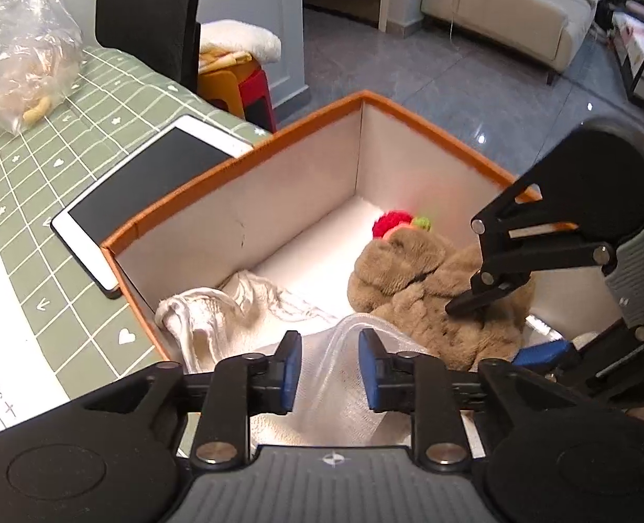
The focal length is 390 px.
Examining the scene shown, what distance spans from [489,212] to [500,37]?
2.244 m

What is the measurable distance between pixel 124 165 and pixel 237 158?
22.6 centimetres

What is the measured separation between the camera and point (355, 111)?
270 mm

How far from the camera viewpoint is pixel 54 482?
0.045m

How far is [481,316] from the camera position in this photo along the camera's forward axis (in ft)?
0.649

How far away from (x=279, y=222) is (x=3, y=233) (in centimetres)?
33.8

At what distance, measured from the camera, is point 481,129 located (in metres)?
1.521

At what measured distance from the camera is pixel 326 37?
2.008 metres

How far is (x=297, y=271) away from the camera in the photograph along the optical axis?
311 mm

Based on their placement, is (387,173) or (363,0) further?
(363,0)

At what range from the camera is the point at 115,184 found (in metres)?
0.362

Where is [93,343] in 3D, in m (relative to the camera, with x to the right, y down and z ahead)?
(-0.186, 0.069, 0.275)

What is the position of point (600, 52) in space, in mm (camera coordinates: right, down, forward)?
(2212, -1639, 2192)

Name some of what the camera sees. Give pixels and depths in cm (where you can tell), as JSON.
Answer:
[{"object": "tablet", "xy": [148, 189], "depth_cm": 35.6}, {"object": "clear mesh bag", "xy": [352, 369]}, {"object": "orange box", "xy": [247, 157], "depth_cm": 23.0}, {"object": "red-and-green pompom", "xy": [396, 223]}]

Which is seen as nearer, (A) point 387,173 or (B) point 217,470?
(B) point 217,470

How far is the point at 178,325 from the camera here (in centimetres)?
21.5

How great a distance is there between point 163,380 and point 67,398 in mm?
246

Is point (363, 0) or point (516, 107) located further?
point (363, 0)
